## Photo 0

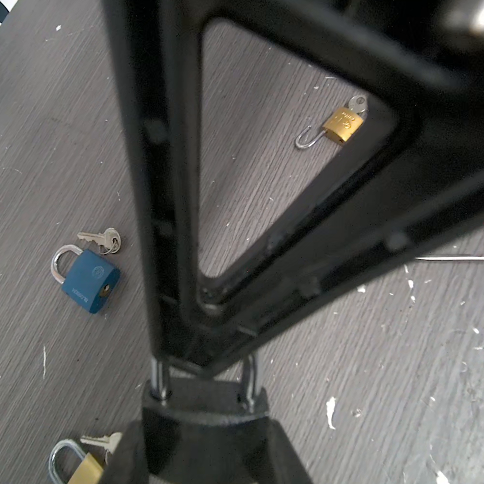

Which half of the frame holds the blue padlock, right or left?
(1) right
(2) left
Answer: 2
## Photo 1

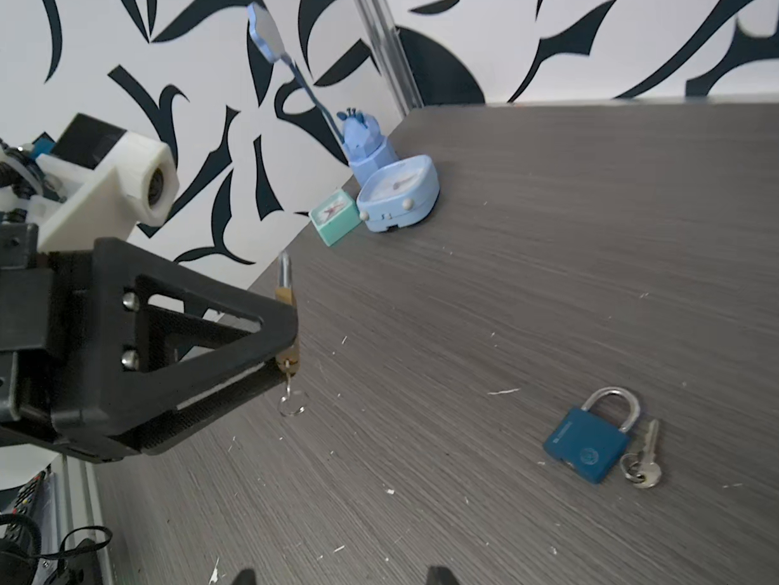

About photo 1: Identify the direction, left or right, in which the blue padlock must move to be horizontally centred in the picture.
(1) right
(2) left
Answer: 2
